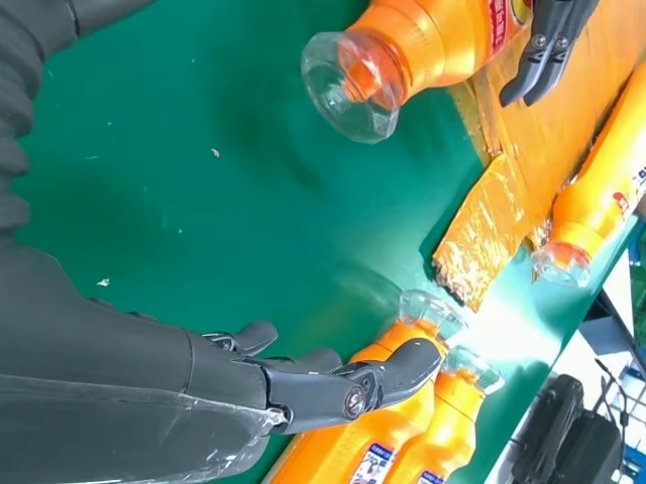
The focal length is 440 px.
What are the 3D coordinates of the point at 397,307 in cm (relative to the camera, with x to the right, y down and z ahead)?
(6.5, 5.7, 37.9)

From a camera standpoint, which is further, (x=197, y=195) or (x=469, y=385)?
(x=469, y=385)

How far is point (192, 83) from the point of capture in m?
0.217

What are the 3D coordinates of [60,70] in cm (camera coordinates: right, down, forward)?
(-11.0, -7.2, 18.2)

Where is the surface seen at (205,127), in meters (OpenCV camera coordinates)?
(-0.061, -0.060, 0.228)

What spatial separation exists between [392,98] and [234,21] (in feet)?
0.294

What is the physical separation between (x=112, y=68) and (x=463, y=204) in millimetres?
300

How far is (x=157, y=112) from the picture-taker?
211 millimetres

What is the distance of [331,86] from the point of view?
0.230 meters

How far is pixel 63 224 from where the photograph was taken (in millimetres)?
199

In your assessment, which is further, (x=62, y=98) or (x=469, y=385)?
(x=469, y=385)

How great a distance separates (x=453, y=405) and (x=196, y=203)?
1.004 ft

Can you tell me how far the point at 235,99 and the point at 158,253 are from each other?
92 millimetres

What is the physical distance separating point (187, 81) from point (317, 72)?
2.59 inches

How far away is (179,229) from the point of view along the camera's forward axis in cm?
23.5

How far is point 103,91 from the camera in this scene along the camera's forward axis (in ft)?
0.637

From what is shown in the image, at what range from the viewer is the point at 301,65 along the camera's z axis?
23.0 centimetres

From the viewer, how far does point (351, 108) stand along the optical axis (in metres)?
0.233

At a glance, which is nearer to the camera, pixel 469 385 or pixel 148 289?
pixel 148 289

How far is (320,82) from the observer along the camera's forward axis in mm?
232

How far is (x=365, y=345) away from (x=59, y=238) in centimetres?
24.7
